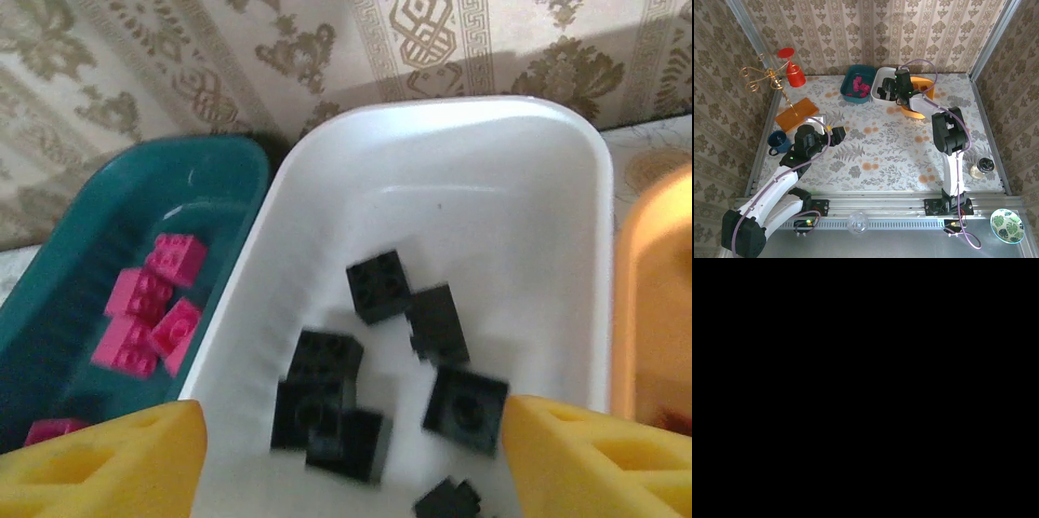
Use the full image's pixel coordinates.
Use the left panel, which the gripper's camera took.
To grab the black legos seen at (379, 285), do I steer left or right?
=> right
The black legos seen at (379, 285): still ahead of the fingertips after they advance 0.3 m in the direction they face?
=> no
